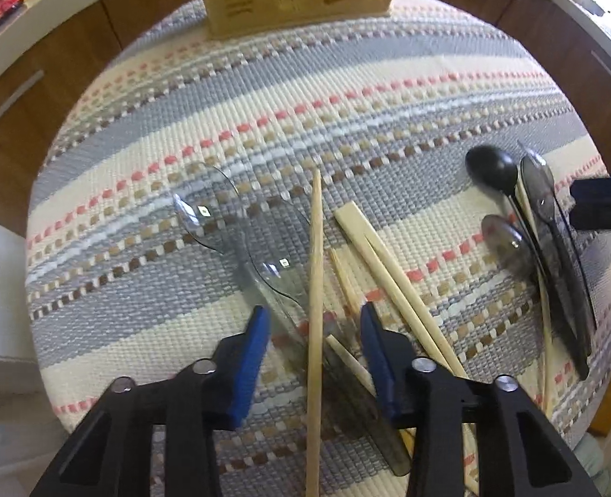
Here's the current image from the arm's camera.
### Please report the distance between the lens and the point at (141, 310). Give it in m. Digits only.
0.14

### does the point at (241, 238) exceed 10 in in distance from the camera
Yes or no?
no

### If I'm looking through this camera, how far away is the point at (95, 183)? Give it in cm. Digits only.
16

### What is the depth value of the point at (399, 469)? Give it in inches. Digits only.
5

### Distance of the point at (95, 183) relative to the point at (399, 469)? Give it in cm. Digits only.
26

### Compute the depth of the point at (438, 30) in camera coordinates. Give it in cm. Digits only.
21

